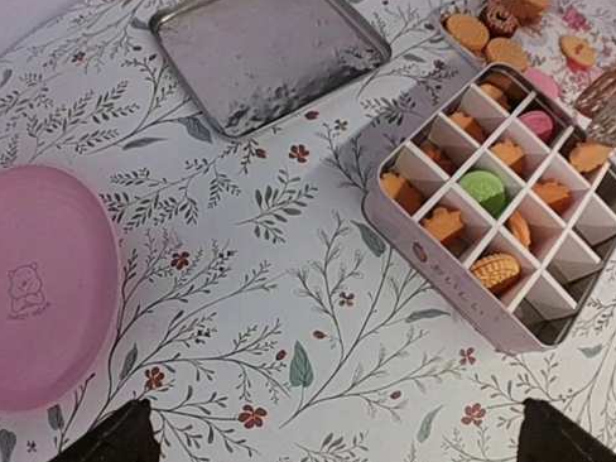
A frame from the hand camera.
Is the pink plate near 27,249 inside 50 cm of the manipulator's finger tips?
yes

